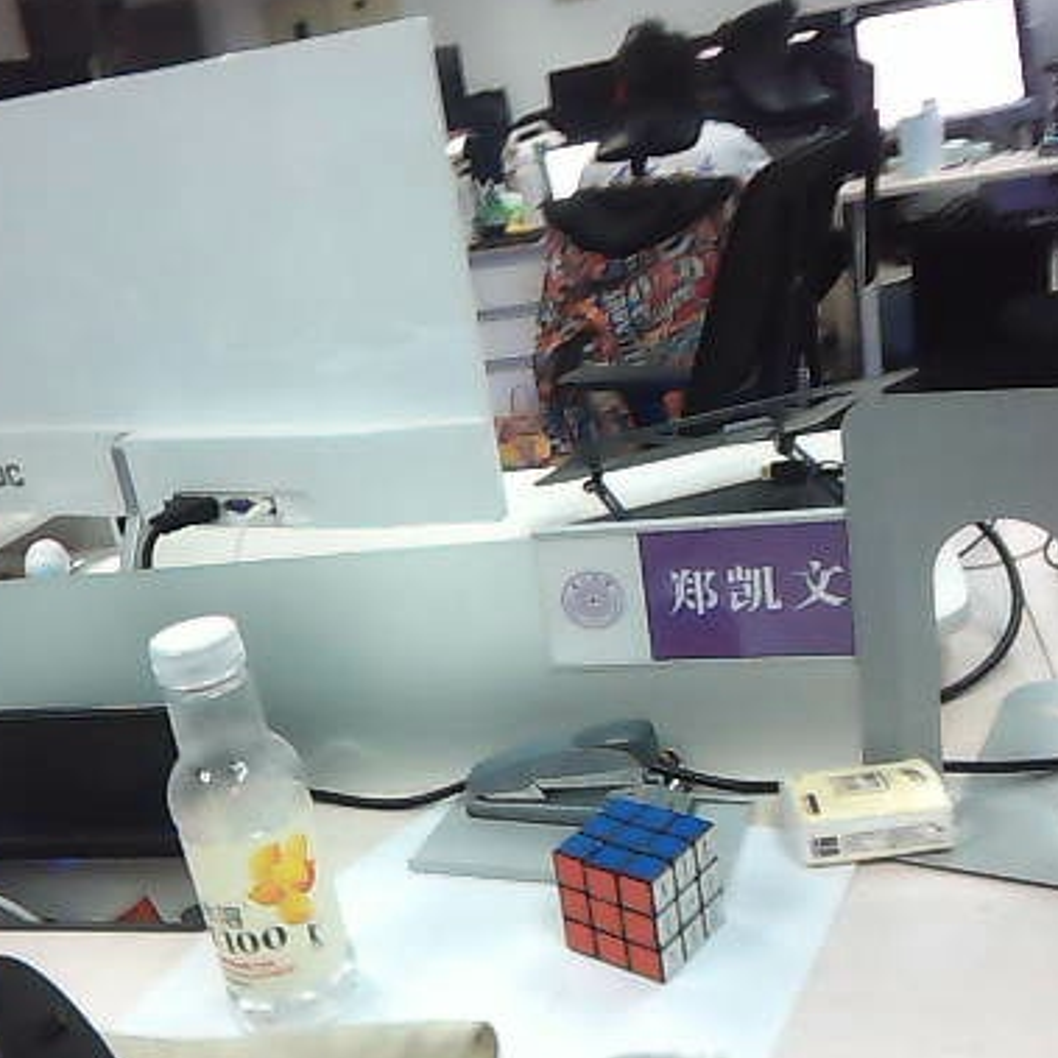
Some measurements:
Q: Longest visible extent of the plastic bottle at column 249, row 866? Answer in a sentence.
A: Judging from the image, the plastic bottle at column 249, row 866 is about 19.5 centimetres long.
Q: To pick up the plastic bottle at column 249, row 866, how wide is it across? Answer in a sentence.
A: The breadth of the plastic bottle at column 249, row 866 is about 6.2 centimetres.
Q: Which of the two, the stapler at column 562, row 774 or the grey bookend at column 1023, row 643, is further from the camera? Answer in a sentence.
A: Comparing the stapler at column 562, row 774 with the grey bookend at column 1023, row 643, the object at greater depth is the grey bookend.
